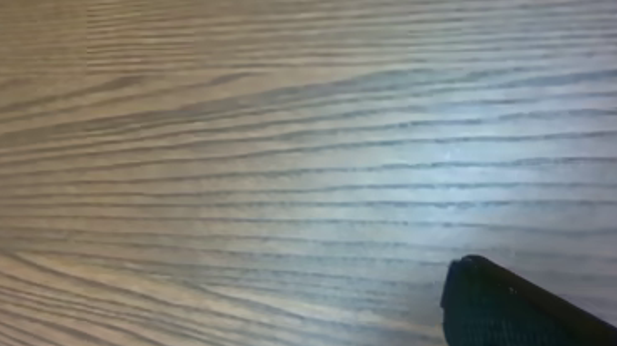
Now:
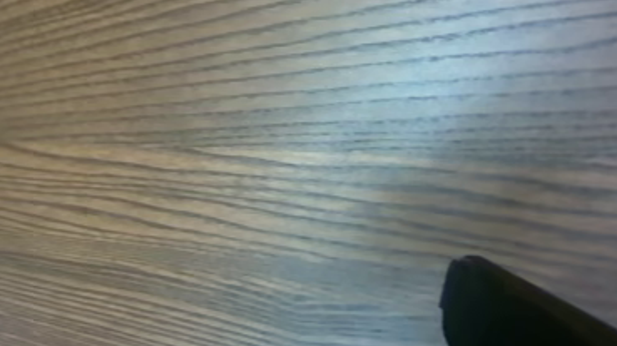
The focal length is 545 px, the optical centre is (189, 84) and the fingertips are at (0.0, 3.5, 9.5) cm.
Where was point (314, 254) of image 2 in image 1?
out of view
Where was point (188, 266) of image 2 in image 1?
out of view
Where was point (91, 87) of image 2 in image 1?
[104, 208]
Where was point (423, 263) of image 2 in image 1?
out of view
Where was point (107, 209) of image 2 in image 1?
[107, 338]
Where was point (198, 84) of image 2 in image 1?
[211, 220]
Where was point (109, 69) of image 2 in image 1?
[125, 192]
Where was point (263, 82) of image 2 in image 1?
[276, 226]
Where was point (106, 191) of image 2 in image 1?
[108, 318]
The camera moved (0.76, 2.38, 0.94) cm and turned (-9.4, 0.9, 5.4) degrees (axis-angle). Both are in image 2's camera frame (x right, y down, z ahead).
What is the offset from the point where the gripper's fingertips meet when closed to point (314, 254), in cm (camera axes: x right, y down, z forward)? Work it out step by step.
In image 1: out of view, so can't triangulate
Estimated depth ≈ 27.1 cm
Right of the camera = (x - centre x) × depth / focal length = (314 - 189) × 27.1 / 545 = 6.2 cm
Down from the camera = (y - centre y) × depth / focal length = (254 - 84) × 27.1 / 545 = 8.5 cm
From the fingertips = (right, down, depth) - fingertips = (6.2, 8.5, 27.1) - (0.0, 3.5, 9.5) = (6.2, 5.0, 17.6) cm
Between the fingers? no
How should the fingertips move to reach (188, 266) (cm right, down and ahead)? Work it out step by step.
In image 1: out of view, so can't triangulate
Estimated depth ≈ 30.2 cm
Right of the camera = (x - centre x) × depth / focal length = (188 - 189) × 30.2 / 545 = -0.1 cm
Down from the camera = (y - centre y) × depth / focal length = (266 - 84) × 30.2 / 545 = 10.1 cm
From the fingertips = (right, down, depth) - fingertips = (-0.1, 10.1, 30.2) - (0.0, 3.5, 9.5) = (-0.1, 6.6, 20.7) cm
Between the fingers? no
